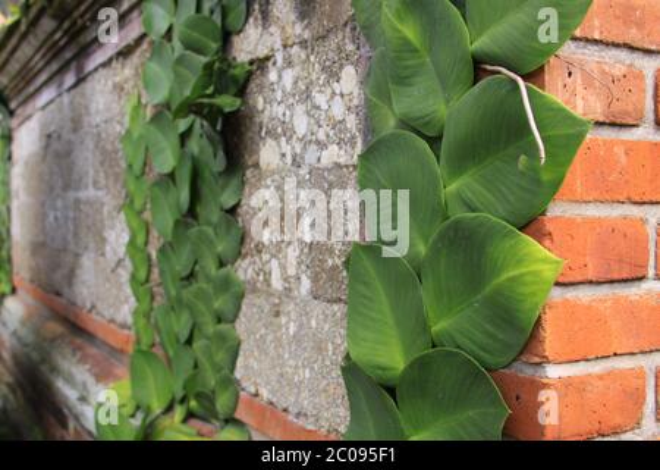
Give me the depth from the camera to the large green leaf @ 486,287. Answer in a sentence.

The camera is separated from the large green leaf @ 486,287 by 115.4 cm.

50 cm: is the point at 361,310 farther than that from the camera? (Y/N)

Y

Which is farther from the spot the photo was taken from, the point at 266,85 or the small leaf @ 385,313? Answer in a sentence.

For the point at 266,85 versus the small leaf @ 385,313, the deeper object is the point at 266,85.

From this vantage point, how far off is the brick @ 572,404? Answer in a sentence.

From the lens, the brick @ 572,404 is about 112.3 cm away.

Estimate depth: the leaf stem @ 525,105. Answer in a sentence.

From the lens, the leaf stem @ 525,105 is about 110.5 cm away.

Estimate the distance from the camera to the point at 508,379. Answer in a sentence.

In camera coordinates, the point at 508,379 has a depth of 115.0 cm.

